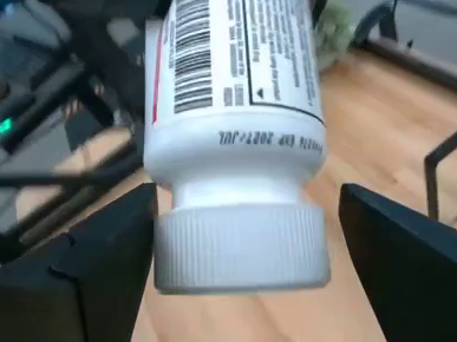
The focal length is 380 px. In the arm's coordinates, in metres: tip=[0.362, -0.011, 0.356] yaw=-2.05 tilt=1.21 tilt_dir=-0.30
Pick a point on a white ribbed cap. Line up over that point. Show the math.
White ribbed cap: pixel (234, 248)
Going straight down, the gripper lands at: (253, 196)
Gap right in the image ≈ 0.000 m
Gap up in the image ≈ -0.025 m
Image right, in the arm's axes = (cos(yaw), sin(yaw)) = (cos(-2.05), sin(-2.05)) = (-0.461, -0.887)
Image up, in the arm's axes = (-sin(yaw), cos(yaw)) = (0.887, -0.461)
Move = gap right · image right + gap up · image up = 0.000 · (-0.461, -0.887) + (-0.025) · (0.887, -0.461) = (-0.022, 0.012) m
New position = tip + move = (0.362, -0.011) + (-0.022, 0.012) = (0.340, 0.001) m
Length of the move = √((-0.022)² + 0.012²) = 0.025 m
Lined up before moving (within 0.02 m)? 0.025 ≥ 0.02, so no
